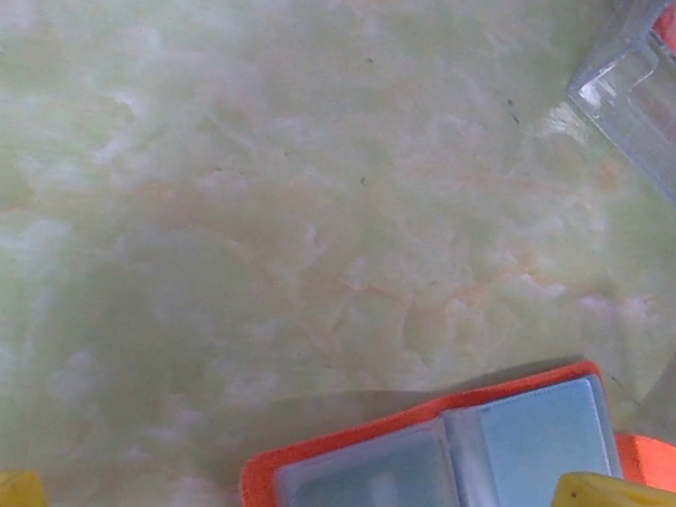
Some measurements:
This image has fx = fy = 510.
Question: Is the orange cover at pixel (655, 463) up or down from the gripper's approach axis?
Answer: Down

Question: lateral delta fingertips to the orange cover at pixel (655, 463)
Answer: Right: 13.8 cm

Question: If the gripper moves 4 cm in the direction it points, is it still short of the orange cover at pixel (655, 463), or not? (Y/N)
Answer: Y

